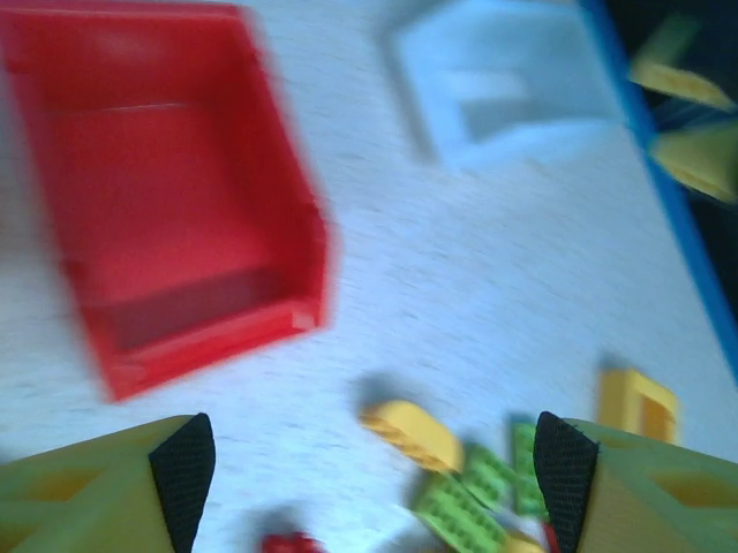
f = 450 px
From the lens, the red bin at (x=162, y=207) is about 26.8 cm away.
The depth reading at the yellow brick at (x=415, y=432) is 27.5 cm.
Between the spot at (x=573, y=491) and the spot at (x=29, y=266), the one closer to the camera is the spot at (x=573, y=491).
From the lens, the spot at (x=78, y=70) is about 22.8 cm away.
